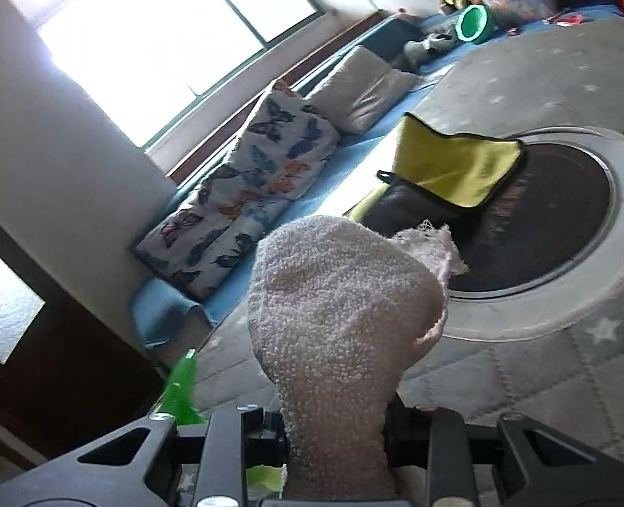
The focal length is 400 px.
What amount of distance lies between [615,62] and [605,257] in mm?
403

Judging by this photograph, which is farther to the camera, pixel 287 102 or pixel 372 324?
pixel 287 102

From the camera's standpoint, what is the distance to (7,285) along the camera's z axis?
1.784m

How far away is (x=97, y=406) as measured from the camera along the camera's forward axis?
193.1 centimetres

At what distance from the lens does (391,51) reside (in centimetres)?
231.8

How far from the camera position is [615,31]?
18.64 inches

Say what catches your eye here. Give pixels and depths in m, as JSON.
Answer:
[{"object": "pale pink towel", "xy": [343, 320], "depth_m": 0.111}, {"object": "green pump spout", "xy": [182, 387], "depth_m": 0.153}, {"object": "round black hob", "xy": [550, 223], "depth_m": 0.312}]

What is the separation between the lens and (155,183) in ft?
6.223

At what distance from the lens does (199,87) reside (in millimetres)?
2649

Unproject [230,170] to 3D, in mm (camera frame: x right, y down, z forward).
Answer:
(-387, -395, 1847)

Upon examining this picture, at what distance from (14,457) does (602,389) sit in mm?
2616

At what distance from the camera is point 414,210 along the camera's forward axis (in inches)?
15.71

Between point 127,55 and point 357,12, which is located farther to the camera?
point 357,12

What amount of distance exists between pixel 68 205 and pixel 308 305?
6.444 ft

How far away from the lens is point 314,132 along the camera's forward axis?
198.4cm

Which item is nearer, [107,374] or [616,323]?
[616,323]

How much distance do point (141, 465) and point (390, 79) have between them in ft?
7.560

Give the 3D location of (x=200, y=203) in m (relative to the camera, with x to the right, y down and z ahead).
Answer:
(-0.507, -0.233, 1.771)
